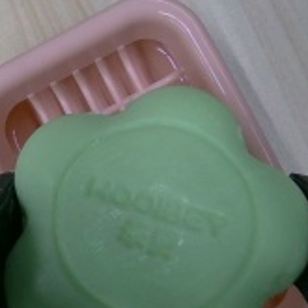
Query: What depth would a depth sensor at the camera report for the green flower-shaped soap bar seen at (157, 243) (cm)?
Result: 7.2 centimetres.
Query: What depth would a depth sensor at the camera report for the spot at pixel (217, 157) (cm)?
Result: 7.5 centimetres.
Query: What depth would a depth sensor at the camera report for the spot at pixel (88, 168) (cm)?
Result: 7.4 centimetres.
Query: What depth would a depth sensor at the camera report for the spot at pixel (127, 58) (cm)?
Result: 14.0 centimetres.
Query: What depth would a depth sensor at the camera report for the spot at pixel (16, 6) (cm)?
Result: 16.0 centimetres.
